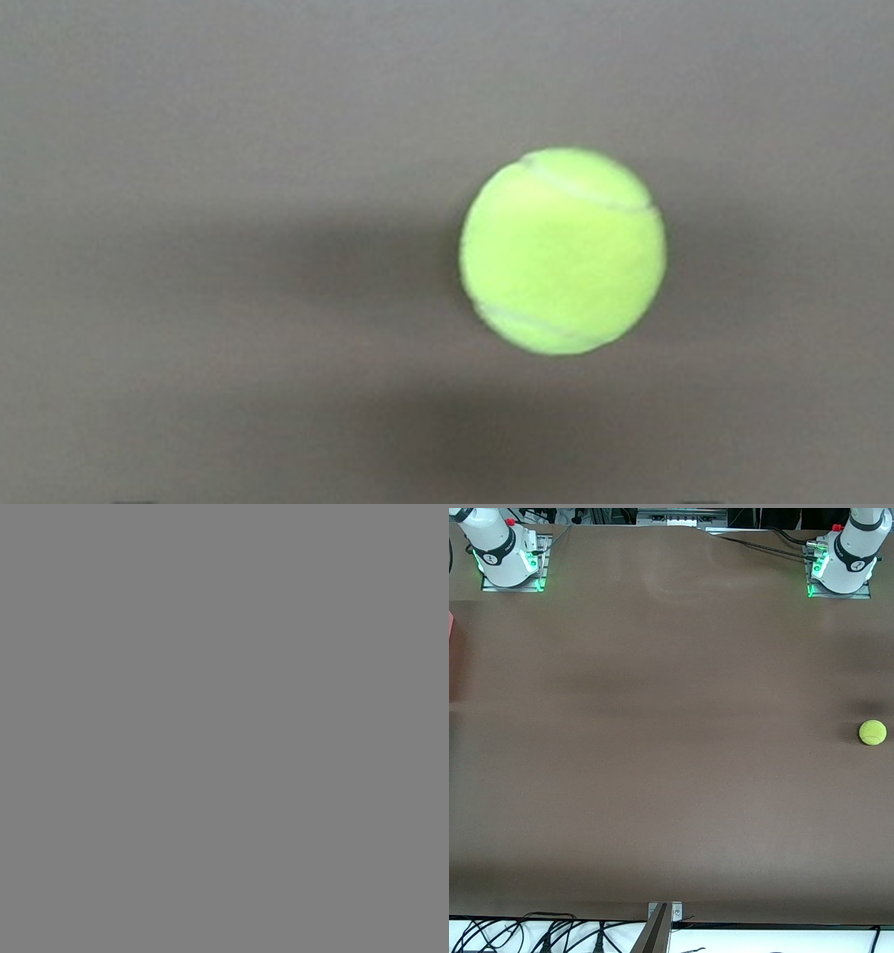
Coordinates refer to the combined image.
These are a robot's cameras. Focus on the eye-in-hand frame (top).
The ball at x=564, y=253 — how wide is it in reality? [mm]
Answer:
Best guess: 64 mm.
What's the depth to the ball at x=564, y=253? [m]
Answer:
Roughly 0.284 m.
